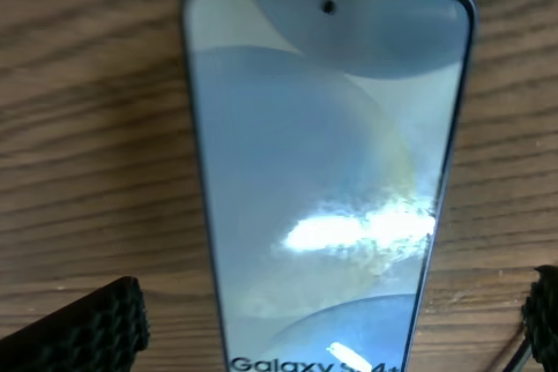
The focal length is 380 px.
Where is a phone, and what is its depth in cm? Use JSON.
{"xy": [328, 66], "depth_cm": 9.9}
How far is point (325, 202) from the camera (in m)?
0.118
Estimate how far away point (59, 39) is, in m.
0.104
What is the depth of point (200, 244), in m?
0.137
